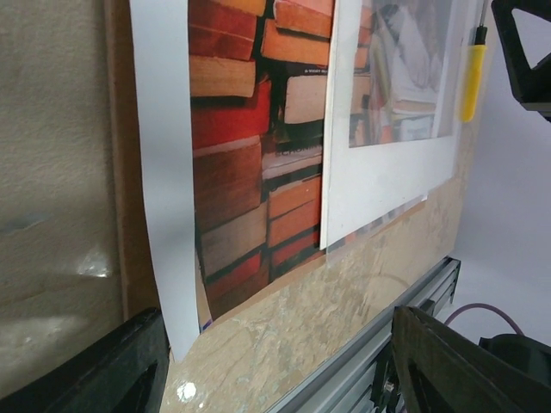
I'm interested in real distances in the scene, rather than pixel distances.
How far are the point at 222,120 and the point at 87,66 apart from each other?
4.1 cm

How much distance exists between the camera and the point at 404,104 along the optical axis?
0.228m

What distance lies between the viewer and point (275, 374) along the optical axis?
174mm

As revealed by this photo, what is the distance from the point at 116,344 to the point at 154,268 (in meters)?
0.029

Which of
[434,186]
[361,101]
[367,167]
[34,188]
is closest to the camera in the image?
[34,188]

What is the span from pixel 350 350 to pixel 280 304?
0.131 m

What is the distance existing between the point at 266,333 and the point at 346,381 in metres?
0.131

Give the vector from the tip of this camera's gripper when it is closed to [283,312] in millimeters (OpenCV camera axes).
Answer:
(2, 18, 71)

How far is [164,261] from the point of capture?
0.099 m

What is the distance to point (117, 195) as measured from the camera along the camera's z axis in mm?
86

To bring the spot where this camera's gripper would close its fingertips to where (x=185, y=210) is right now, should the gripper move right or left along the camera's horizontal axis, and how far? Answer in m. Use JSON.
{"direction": "left", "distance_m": 0.029}

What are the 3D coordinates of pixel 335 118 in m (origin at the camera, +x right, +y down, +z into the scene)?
(0.028, -0.042, 0.159)

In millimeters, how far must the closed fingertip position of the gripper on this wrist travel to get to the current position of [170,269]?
37

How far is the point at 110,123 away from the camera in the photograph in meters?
0.081

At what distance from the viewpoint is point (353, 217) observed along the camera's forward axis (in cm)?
20.0

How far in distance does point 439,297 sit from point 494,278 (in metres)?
0.148

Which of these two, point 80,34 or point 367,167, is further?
point 367,167

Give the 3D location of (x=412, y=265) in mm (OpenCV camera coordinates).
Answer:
(147, 63, 363)

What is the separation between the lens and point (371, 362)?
0.293m

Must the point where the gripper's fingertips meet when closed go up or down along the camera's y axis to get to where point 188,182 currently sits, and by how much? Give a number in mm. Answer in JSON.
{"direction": "up", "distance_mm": 41}

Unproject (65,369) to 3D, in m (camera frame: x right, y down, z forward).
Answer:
(-0.038, 0.029, 0.060)

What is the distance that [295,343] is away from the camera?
0.184m

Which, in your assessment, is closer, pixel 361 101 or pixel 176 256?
pixel 176 256

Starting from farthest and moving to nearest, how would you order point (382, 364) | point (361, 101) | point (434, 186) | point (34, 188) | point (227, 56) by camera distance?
point (434, 186) > point (382, 364) > point (361, 101) > point (227, 56) > point (34, 188)

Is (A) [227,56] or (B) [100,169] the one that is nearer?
(B) [100,169]

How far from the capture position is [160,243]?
9.7 centimetres
